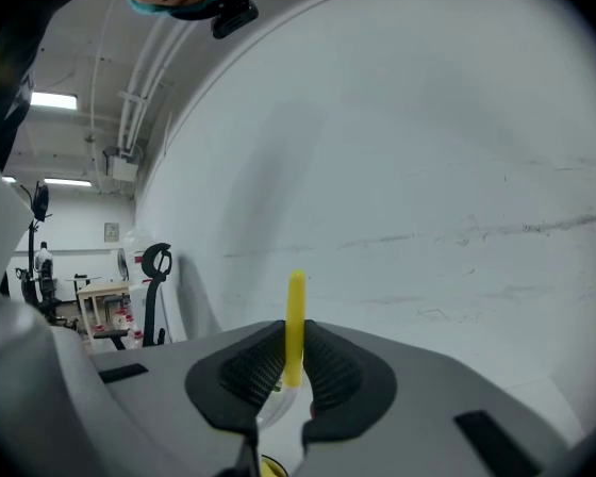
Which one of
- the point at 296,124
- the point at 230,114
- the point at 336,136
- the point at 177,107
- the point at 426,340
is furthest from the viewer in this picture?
the point at 177,107

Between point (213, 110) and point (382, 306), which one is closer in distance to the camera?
point (382, 306)

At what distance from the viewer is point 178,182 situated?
0.906m

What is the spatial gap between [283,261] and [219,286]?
340mm

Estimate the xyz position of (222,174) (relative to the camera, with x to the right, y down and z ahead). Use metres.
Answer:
(-0.288, -0.249, 0.560)

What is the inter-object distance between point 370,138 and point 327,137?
99mm

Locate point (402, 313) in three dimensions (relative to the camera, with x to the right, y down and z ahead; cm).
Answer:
(18.4, 13.1, 23.9)

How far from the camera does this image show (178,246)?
85.6cm

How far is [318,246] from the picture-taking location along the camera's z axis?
1.100ft

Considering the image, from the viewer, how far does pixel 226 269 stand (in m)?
0.532

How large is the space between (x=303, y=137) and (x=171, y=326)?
169.0cm

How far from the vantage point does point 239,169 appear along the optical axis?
1.631 feet

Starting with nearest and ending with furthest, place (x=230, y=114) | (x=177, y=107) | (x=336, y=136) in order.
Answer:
(x=336, y=136)
(x=230, y=114)
(x=177, y=107)

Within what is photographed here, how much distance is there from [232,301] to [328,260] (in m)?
0.389

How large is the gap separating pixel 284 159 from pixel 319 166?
11.0 cm

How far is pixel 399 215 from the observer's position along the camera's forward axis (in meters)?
0.250

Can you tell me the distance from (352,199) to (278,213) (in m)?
0.186

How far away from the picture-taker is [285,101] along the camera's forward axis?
0.398m

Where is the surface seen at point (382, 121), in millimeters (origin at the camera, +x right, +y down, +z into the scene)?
(170, -232, 259)

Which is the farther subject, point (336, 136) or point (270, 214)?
point (270, 214)

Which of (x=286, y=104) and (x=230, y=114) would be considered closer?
(x=286, y=104)

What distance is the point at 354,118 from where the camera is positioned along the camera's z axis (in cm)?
29.0

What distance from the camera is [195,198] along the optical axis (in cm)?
70.7
